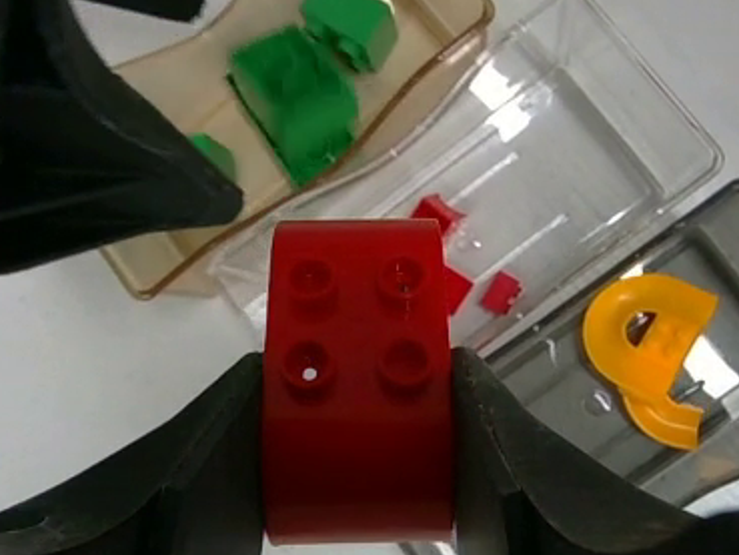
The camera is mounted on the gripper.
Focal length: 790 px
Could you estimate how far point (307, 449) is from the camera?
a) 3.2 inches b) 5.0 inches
b
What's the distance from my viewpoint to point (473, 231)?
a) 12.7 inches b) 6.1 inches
a
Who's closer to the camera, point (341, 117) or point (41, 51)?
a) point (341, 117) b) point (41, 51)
b
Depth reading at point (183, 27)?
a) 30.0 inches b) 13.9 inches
b
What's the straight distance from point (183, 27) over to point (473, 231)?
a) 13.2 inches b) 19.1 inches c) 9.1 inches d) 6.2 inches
d
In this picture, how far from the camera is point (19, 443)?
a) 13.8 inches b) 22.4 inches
a
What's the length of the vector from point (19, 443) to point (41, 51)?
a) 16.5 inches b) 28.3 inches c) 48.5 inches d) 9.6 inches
d
